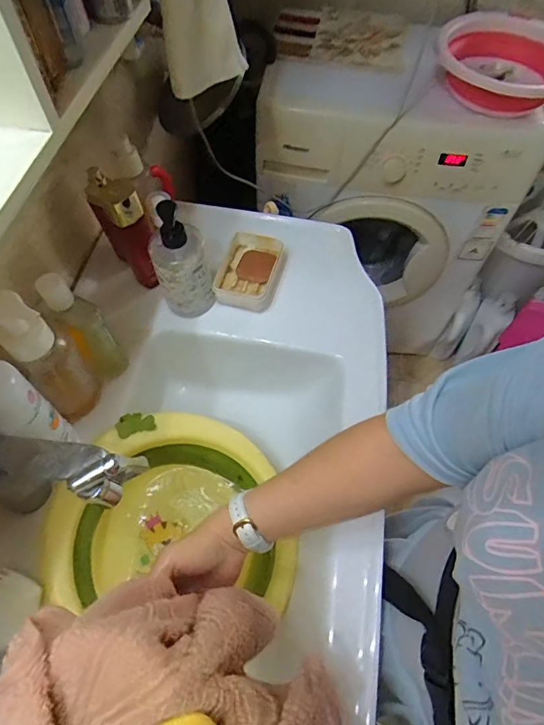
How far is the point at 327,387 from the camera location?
26.48 inches

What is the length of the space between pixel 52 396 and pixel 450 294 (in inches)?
49.89

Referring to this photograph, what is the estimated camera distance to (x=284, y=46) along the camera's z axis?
1.022 meters

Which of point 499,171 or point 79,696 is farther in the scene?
point 499,171

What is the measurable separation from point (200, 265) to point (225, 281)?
95 mm

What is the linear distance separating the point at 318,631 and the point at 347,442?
0.220m

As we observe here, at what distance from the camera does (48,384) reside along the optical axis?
0.528 metres

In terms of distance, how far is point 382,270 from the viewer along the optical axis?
1400mm

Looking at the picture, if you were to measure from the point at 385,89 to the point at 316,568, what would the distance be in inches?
39.49

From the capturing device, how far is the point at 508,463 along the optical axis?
0.904 ft

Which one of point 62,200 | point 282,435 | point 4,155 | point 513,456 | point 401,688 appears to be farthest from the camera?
point 282,435

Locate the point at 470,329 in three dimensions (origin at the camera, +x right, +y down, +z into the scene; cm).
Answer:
(68.2, -11.1, 153.2)

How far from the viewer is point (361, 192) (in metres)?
1.028

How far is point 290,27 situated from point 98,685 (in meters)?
1.202

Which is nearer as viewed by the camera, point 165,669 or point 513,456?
point 165,669

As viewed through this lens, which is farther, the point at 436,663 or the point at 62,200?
the point at 62,200

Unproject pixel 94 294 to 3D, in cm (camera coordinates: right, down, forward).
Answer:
(-26.5, -10.1, 67.1)

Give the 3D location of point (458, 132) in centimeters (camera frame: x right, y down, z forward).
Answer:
(39.2, -48.2, 93.6)

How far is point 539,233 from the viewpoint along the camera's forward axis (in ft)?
5.033

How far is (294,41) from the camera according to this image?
1.001m

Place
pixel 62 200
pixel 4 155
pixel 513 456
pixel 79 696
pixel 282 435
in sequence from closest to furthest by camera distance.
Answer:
pixel 79 696, pixel 513 456, pixel 4 155, pixel 62 200, pixel 282 435

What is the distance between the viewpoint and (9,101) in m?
0.359

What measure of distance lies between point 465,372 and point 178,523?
0.428 meters
